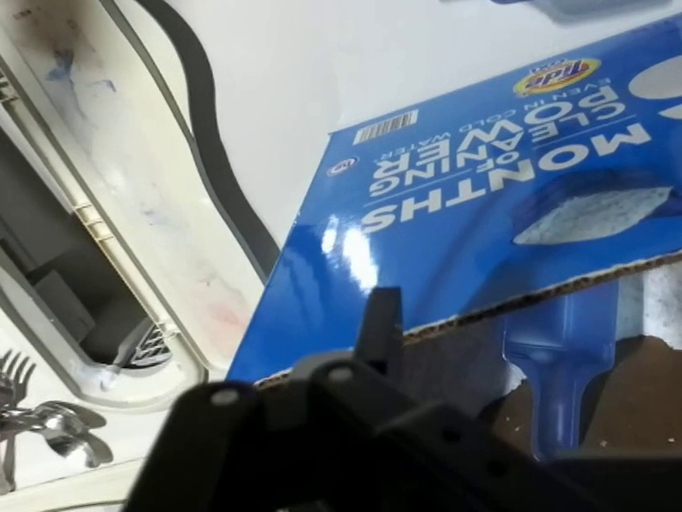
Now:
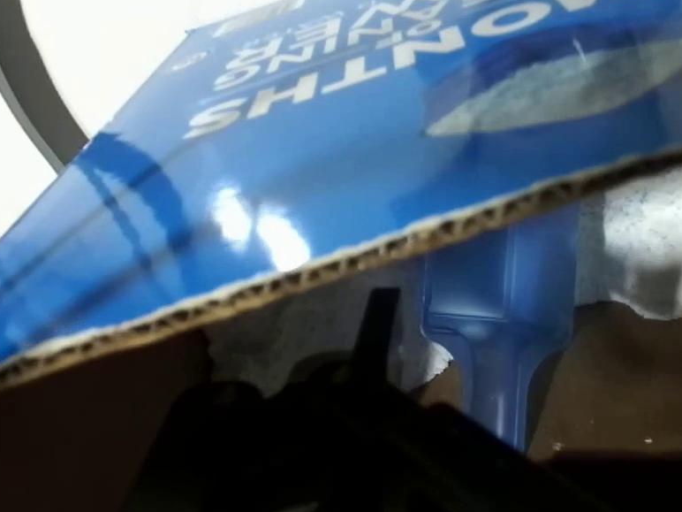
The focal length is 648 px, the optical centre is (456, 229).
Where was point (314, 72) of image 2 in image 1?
[438, 188]
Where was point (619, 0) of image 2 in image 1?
[631, 149]
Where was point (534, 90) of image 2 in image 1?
[575, 217]
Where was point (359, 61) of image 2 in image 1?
[467, 182]
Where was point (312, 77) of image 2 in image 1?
[437, 192]
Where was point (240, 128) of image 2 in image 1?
[397, 228]
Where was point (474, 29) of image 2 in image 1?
[540, 163]
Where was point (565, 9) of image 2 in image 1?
[597, 153]
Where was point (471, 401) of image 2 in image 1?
[538, 409]
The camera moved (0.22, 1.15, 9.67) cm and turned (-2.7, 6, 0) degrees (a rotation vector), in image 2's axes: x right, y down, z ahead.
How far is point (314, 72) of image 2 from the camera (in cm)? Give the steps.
In image 1: (438, 188)
Lens distortion: small
Without the rotation = (438, 188) rotated by (2.7, -6, 0) degrees = (369, 157)
Disparity in y = 157 - 72 = 85 px
Pixels from centre = 157 - 229 = -72 px
Depth = (focal length · move down - pixels from centre · move ahead) / disparity = (648 · 1.15 - (-72) · 9.67) / 85 = (745.2 - (-696.24)) / 85 = 1441.44 / 85 = 17.0 cm
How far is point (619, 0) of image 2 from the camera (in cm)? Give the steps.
In image 1: (631, 149)
Lens distortion: small
Without the rotation = (631, 149) rotated by (2.7, -6, 0) degrees = (561, 120)
Disparity in y = 120 - 0 = 120 px
Pixels from centre = 120 - 229 = -109 px
Depth = (focal length · move down - pixels from centre · move ahead) / disparity = (648 · 1.15 - (-109) · 9.67) / 120 = (745.2 - (-1054.03)) / 120 = 1799.23 / 120 = 15.0 cm
